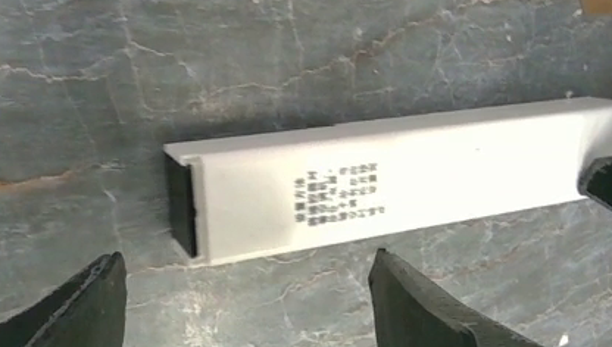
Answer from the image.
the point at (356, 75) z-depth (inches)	7.5
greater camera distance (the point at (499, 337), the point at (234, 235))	point at (234, 235)
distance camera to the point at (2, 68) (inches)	5.9
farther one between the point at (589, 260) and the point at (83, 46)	point at (589, 260)
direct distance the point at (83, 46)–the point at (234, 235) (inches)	2.4
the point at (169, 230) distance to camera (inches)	7.0
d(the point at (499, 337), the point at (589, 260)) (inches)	6.7
